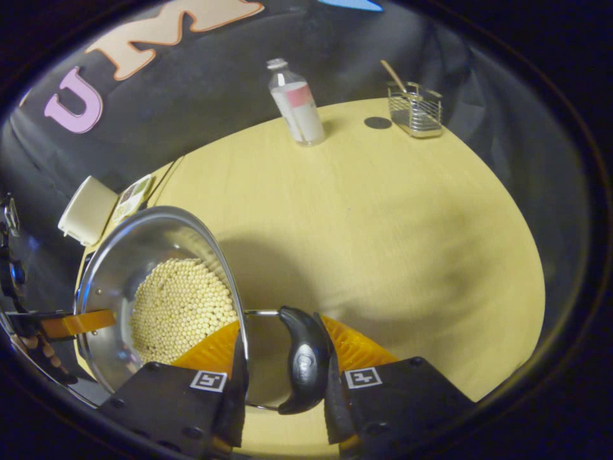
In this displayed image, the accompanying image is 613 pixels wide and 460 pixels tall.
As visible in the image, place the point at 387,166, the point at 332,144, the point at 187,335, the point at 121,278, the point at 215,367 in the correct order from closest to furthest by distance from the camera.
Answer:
1. the point at 215,367
2. the point at 187,335
3. the point at 121,278
4. the point at 387,166
5. the point at 332,144

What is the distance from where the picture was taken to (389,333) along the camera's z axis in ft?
0.566

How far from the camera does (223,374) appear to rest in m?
0.060

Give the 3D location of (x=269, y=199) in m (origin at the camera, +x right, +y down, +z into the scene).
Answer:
(-0.056, -0.054, 0.304)

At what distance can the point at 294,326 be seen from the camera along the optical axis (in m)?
0.107

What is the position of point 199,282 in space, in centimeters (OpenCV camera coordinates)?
(-10.8, 6.1, 18.2)

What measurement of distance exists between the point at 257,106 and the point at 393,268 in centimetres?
48.3

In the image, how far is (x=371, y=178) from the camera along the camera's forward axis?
0.278 metres

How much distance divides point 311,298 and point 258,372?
114 millimetres

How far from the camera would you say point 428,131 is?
0.276m

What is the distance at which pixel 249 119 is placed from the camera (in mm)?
438

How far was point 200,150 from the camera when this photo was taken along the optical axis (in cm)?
47.1

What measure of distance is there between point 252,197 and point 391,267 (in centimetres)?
23.3

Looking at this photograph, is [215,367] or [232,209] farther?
[232,209]

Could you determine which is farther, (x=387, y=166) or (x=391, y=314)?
(x=387, y=166)

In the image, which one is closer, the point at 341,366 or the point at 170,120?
the point at 341,366

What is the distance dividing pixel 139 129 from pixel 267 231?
50.1cm

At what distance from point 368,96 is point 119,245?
0.613 meters

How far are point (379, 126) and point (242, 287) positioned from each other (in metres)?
0.401

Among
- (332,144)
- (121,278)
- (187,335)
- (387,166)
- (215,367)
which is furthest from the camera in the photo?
(332,144)

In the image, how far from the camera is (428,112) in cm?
24.1

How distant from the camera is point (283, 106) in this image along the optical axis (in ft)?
0.904

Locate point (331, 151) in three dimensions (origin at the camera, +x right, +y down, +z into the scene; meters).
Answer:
(0.045, -0.151, 0.328)
